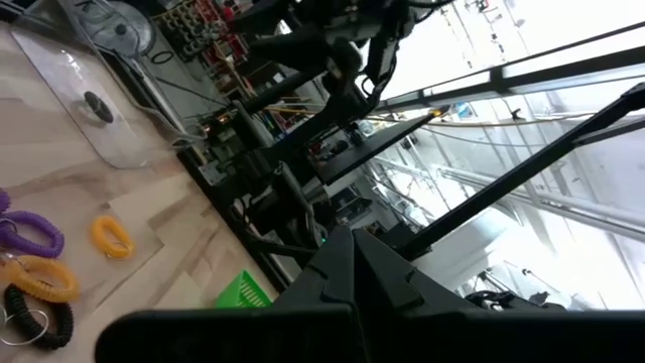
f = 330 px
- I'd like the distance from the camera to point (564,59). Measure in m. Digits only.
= 1.76
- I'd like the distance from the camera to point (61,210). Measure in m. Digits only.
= 0.29
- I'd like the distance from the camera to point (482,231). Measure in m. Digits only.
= 3.56
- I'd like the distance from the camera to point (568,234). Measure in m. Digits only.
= 3.27
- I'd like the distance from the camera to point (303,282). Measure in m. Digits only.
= 0.07
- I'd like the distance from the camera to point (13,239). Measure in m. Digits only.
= 0.24
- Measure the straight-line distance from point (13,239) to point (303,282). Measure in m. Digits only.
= 0.28
